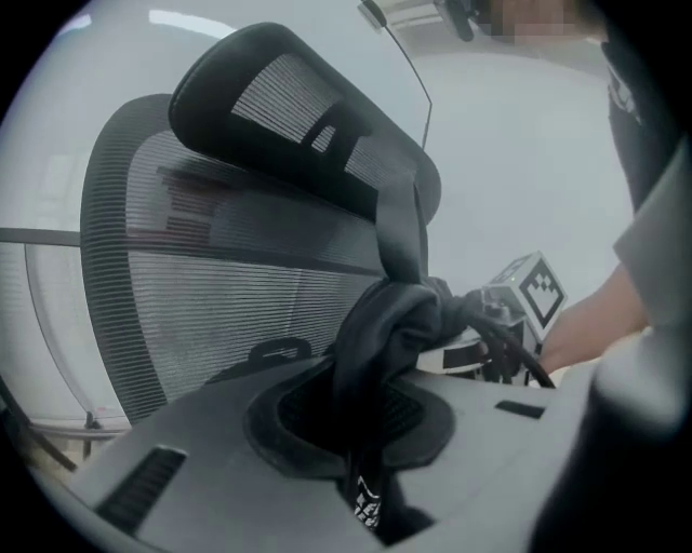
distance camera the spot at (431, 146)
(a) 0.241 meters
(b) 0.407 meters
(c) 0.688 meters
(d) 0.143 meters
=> (c) 0.688 meters
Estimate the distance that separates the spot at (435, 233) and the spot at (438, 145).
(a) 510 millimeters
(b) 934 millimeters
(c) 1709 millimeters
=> (a) 510 millimeters
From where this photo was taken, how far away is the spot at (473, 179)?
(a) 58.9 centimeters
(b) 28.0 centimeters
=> (a) 58.9 centimeters
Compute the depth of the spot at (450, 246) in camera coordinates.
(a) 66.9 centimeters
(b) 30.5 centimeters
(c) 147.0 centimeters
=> (a) 66.9 centimeters
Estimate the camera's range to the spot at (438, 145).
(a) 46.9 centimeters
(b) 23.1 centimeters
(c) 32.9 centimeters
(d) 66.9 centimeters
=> (d) 66.9 centimeters
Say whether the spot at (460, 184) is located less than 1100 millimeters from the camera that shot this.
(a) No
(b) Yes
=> (b) Yes
